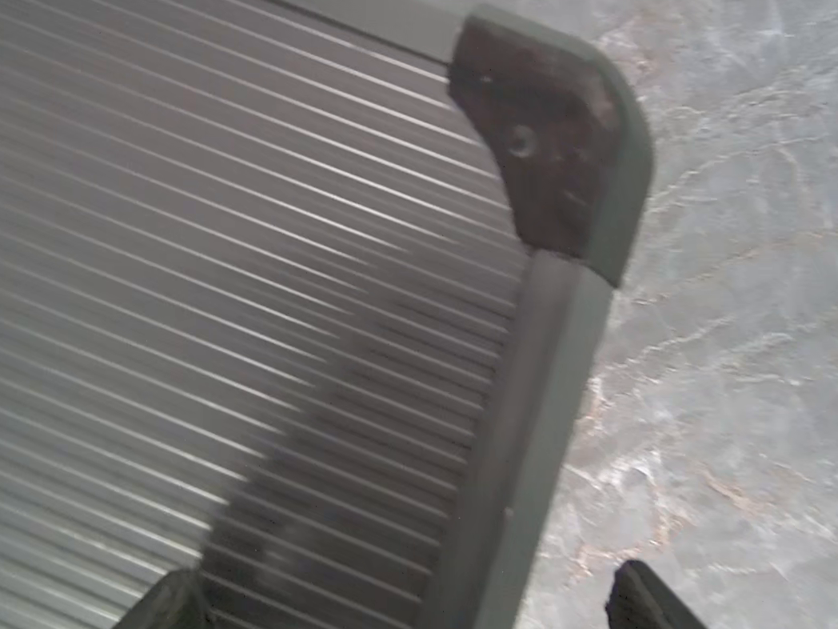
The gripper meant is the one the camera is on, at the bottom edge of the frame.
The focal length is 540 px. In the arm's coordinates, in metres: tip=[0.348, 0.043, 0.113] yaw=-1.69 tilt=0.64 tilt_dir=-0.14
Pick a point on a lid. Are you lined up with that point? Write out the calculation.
Lid: pixel (21, 257)
Going straight down, the gripper lands at: (403, 602)
Gap right in the image ≈ -0.078 m
Gap up in the image ≈ 0.061 m
Image right, in the arm's axes = (cos(yaw), sin(yaw)) = (cos(-1.69), sin(-1.69)) = (-0.119, -0.993)
Image up, in the arm's axes = (-sin(yaw), cos(yaw)) = (0.993, -0.119)
Move = gap right × image right + gap up × image up = -0.078 × (-0.119, -0.993) + 0.061 × (0.993, -0.119) = (0.070, 0.070) m
Goal = tip + move = (0.348, 0.043) + (0.070, 0.070) = (0.418, 0.113) m
Distance to move = √(0.070² + 0.070²) = 0.099 m
Lined up (within 0.02 m)? 0.099 ≥ 0.02, so no
